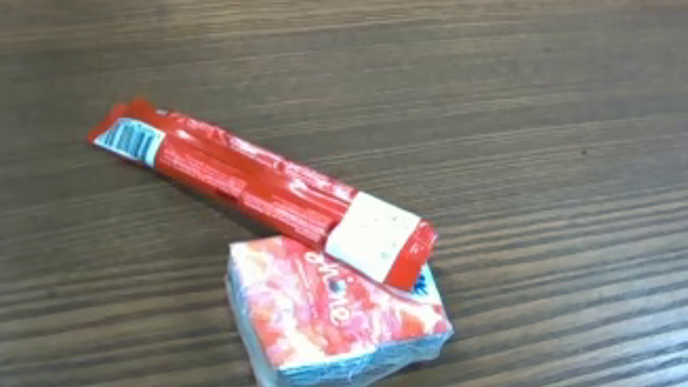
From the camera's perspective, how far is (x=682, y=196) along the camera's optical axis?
1.142 ft

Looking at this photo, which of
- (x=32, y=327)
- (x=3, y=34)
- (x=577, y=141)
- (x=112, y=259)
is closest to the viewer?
(x=32, y=327)

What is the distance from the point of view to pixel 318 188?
259mm

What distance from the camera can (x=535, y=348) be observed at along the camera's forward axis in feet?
0.931

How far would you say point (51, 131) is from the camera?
28.8cm

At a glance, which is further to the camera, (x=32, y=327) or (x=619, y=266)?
(x=619, y=266)

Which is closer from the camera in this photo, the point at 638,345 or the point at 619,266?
the point at 638,345

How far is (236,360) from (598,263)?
0.169 metres

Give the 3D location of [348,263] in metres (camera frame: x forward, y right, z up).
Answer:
(0.247, 0.001, -0.025)

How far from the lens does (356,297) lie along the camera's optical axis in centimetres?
24.4

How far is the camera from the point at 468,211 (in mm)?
314

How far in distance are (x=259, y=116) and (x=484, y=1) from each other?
0.164 metres

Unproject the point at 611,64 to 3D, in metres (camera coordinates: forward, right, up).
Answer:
(0.393, 0.150, 0.073)

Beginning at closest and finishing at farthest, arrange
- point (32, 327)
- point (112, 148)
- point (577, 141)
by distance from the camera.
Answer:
point (32, 327) → point (112, 148) → point (577, 141)

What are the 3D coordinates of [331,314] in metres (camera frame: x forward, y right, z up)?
(0.240, -0.005, -0.043)

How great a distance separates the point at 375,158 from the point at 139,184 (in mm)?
107

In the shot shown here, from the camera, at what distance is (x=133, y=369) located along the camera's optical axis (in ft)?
0.796

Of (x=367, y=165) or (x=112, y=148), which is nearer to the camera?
(x=112, y=148)

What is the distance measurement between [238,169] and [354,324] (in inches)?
3.00

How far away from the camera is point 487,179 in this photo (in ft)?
1.071

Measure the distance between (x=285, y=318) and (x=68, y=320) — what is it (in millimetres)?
82

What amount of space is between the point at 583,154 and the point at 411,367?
15.2 centimetres

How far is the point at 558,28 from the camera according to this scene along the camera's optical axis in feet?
1.311
